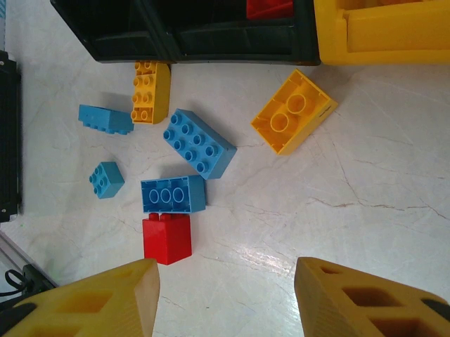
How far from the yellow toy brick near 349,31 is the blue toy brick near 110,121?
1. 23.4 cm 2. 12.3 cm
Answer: 1. 23.4 cm
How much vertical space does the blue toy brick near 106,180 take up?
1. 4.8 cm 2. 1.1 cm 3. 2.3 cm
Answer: 3. 2.3 cm
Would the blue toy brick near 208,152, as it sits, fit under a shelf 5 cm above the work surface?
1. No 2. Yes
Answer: 2. Yes
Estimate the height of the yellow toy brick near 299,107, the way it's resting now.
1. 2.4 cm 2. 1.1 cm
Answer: 1. 2.4 cm
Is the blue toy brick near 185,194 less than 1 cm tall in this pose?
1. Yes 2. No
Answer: 2. No
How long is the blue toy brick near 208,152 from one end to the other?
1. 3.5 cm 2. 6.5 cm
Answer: 2. 6.5 cm
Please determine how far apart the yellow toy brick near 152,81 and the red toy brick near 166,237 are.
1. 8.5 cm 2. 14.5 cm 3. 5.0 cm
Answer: 2. 14.5 cm
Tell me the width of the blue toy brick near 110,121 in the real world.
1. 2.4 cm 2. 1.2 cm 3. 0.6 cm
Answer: 1. 2.4 cm
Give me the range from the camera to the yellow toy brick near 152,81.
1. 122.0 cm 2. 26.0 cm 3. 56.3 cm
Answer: 2. 26.0 cm
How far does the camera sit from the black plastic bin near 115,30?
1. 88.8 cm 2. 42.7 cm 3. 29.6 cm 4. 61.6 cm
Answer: 3. 29.6 cm
